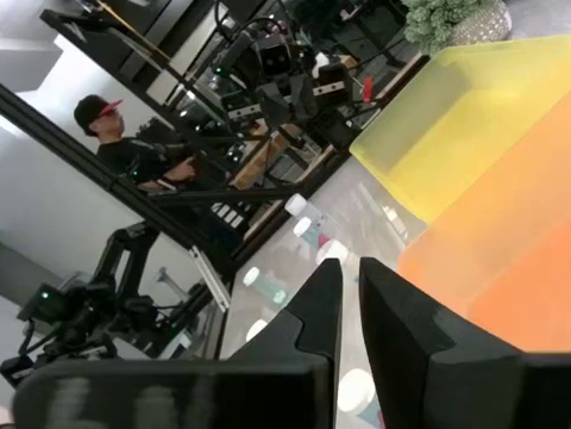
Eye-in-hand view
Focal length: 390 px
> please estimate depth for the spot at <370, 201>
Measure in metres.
0.567 m
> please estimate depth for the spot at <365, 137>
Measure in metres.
0.550 m
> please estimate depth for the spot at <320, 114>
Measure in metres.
0.578 m
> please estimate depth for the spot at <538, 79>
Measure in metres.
0.374 m
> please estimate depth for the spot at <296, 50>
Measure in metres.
0.537 m
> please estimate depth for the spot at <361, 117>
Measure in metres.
0.756 m
